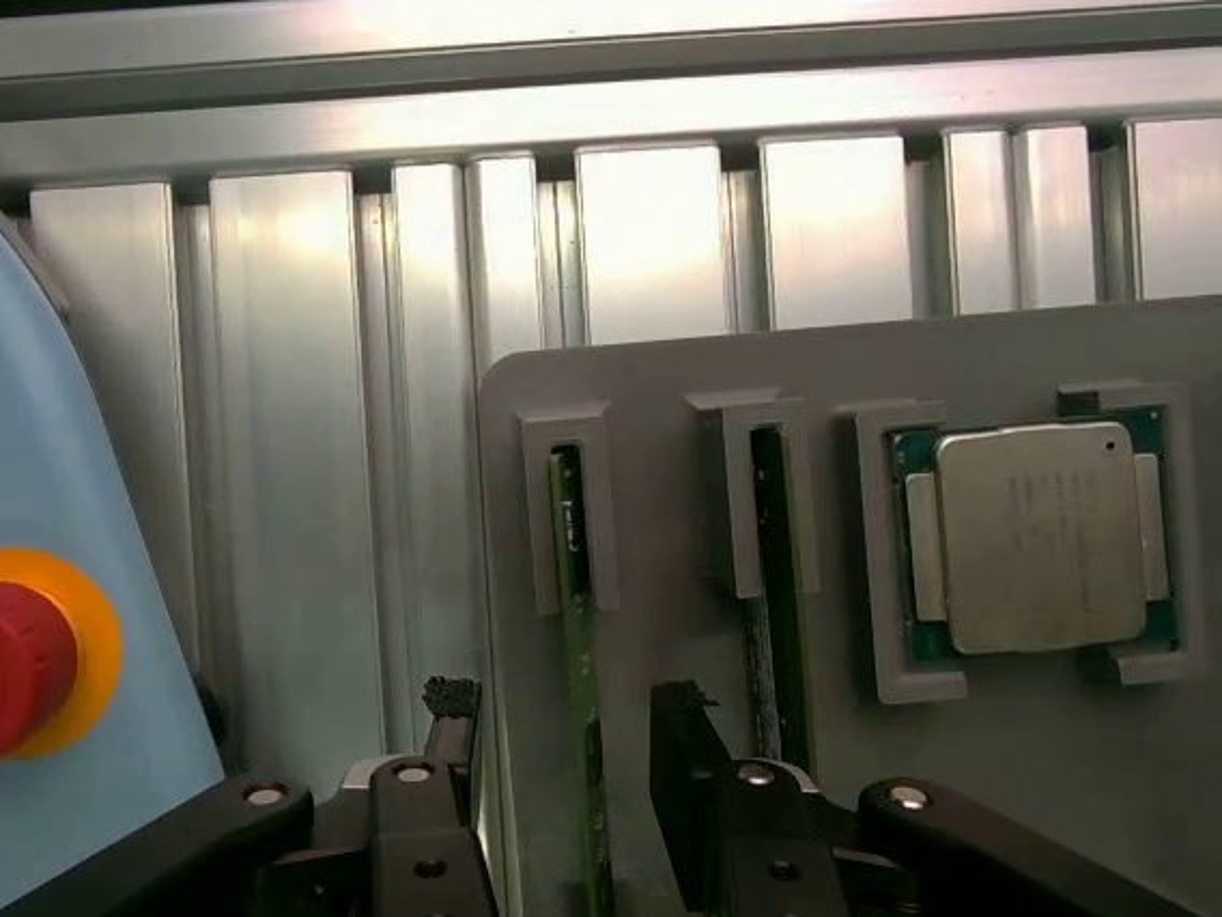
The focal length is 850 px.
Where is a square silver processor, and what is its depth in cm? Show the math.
Location: (1038, 500)
Endpoints: (1033, 428), (1049, 649)
Size in pixels = √((1049 - 1033)² + (649 - 428)²) = 222 px
Actual size ≈ 4.3 cm
Distance = focal length · actual size / size in pixels = 850 · 4.3 / 222 = 16.5 cm
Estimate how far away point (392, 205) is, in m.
0.18
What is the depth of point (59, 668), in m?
0.14
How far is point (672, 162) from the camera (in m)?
0.18
